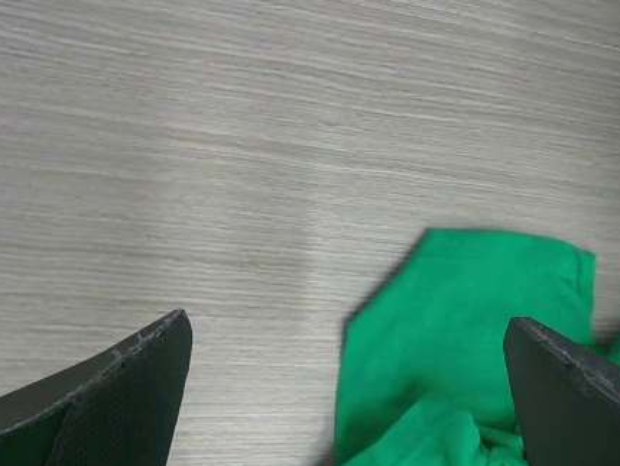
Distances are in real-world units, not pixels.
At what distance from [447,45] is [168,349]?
285mm

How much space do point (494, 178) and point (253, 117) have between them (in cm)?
15.5

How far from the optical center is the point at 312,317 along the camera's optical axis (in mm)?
333

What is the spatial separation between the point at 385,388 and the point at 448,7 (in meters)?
0.237

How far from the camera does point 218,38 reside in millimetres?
324

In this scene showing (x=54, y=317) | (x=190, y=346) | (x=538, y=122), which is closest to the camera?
(x=190, y=346)

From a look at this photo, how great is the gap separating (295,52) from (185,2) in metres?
0.064

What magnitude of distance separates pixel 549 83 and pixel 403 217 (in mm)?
136

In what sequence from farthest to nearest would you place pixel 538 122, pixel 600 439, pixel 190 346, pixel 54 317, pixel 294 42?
pixel 538 122 → pixel 294 42 → pixel 54 317 → pixel 190 346 → pixel 600 439

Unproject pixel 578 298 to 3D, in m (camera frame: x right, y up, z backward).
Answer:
(0.180, -0.044, -0.364)

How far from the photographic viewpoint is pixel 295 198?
332 millimetres

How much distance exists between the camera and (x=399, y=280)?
34.0cm

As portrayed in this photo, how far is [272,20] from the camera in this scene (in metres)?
0.329

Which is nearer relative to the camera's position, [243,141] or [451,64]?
[243,141]

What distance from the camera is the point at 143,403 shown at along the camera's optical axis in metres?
0.117

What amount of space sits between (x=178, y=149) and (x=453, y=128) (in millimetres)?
165

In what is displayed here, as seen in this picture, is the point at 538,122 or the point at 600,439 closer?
the point at 600,439

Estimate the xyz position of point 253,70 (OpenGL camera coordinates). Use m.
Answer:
(-0.031, 0.091, -0.327)

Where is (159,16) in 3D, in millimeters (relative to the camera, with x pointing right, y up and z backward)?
(-80, 116, -318)

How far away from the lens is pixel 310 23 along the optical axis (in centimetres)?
33.3

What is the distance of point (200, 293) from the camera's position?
321 millimetres

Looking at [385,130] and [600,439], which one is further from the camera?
[385,130]

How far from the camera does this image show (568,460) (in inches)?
3.98
